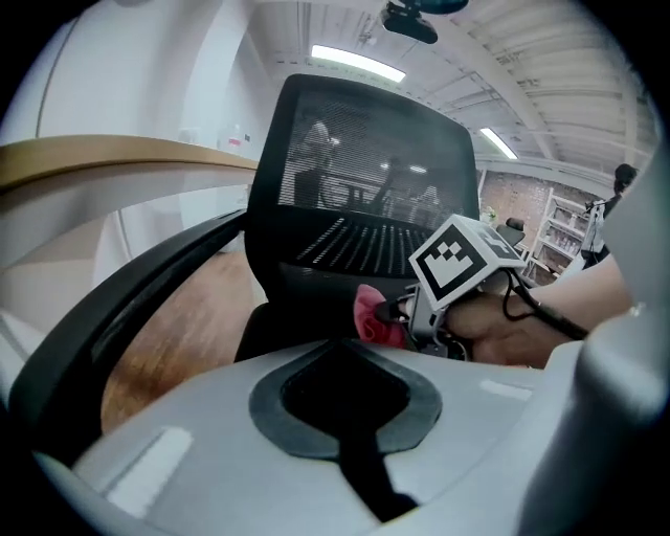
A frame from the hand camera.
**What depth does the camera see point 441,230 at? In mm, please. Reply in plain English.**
From the lens, point 441,230 is about 131 mm away.

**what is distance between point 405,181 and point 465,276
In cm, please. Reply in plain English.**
Taking depth into account, point 405,181 and point 465,276 are 25.0 cm apart.

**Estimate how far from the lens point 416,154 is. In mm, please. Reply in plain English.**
In this image, the depth of point 416,154 is roughly 272 mm.

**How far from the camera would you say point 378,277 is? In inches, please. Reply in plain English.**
From where the picture was taken, point 378,277 is about 13.1 in away.

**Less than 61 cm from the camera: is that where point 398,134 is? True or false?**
True

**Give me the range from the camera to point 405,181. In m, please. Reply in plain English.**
In this image, the depth of point 405,181 is roughly 0.278 m.

